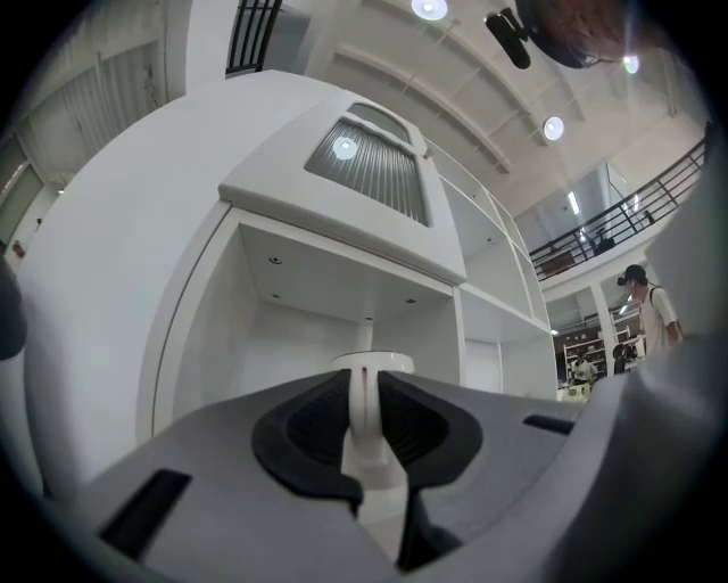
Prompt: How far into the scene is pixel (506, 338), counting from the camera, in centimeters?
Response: Roughly 55.7 cm.

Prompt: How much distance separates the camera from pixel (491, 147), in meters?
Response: The depth is 3.391 m.

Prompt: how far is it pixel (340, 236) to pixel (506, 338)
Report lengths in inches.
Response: That's roughly 30.4 in.

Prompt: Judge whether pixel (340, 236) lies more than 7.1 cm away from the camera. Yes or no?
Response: Yes

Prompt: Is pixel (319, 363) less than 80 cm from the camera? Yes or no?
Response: Yes

